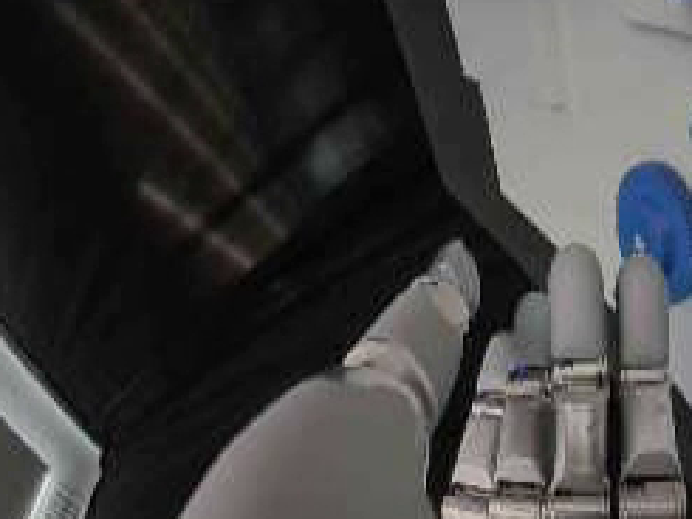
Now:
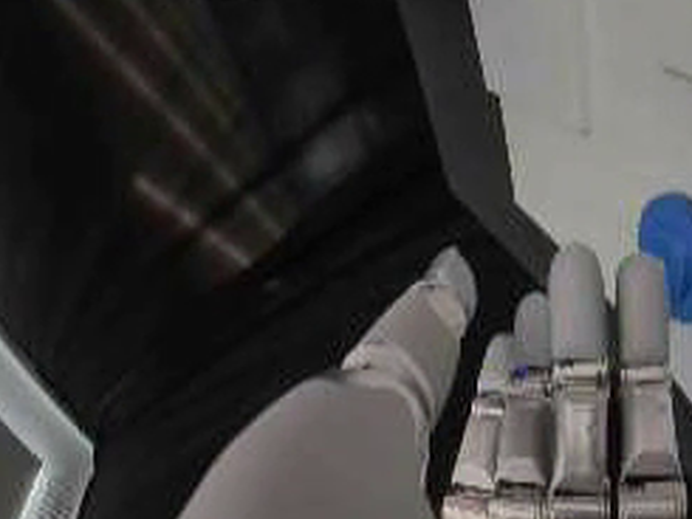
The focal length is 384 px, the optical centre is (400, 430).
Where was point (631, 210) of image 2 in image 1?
[608, 186]
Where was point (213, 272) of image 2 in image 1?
[217, 274]
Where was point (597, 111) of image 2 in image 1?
[569, 83]
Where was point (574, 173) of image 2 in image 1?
[553, 154]
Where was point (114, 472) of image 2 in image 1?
[119, 476]
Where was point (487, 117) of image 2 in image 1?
[471, 106]
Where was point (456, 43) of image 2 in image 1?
[438, 33]
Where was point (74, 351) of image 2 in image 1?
[80, 354]
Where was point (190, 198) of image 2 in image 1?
[193, 202]
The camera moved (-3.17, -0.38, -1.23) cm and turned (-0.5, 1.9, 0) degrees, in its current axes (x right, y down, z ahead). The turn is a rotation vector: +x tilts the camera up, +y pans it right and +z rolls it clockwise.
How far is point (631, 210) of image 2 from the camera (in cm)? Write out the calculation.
Same point in image 1: (608, 186)
Lens distortion: too large to triangulate
Depth by eye ≈ 21.3 cm
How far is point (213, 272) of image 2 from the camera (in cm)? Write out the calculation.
Same point in image 1: (217, 274)
Lens distortion: too large to triangulate
Depth by eye ≈ 110.2 cm
